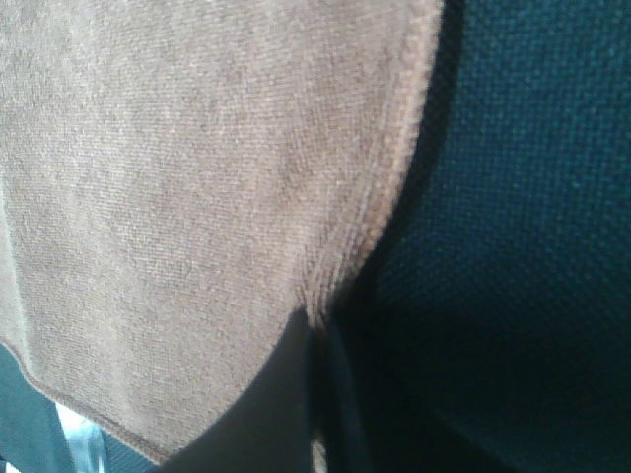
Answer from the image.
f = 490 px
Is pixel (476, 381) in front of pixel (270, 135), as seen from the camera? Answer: yes
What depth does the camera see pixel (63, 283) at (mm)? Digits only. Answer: 181
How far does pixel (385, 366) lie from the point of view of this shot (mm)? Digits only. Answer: 90
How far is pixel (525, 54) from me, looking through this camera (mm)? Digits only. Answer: 79
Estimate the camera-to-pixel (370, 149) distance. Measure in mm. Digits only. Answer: 99
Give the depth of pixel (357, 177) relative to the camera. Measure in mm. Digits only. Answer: 101
